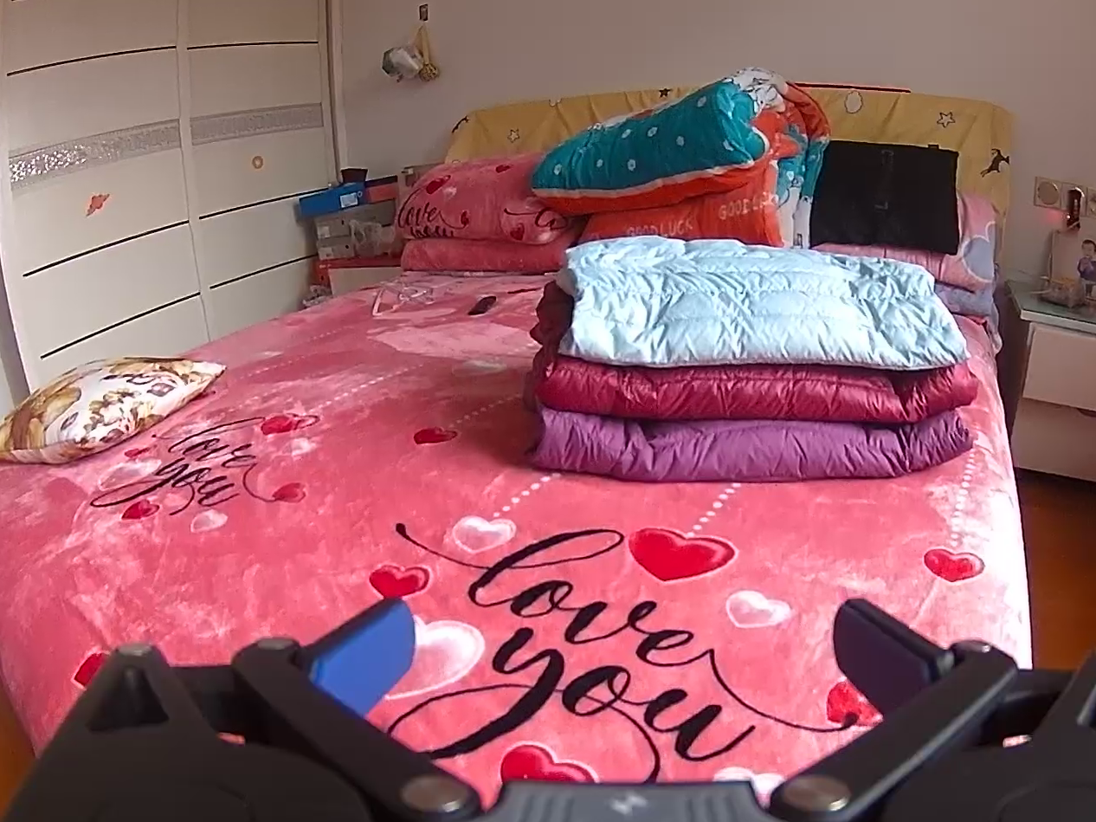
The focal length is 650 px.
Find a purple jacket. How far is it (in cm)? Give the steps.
Pixel: (744, 448)
Edge pixels: (751, 481), (752, 420)
Apparent span = sqrt((752 - 751)^2 + (481 - 420)^2) = 61 px
Physical span ≈ 6.2 cm
Depth = focal length * physical span / apparent span = 650 * 6.2 / 61 = 66.1 cm
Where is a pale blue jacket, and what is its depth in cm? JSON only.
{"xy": [753, 305], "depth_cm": 64.9}
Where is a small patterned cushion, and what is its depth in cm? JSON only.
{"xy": [99, 409], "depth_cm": 71.0}
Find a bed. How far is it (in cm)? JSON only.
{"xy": [225, 539], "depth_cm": 55.5}
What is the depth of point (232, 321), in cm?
224.6
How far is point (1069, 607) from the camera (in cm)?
105.6
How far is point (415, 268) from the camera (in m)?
1.896
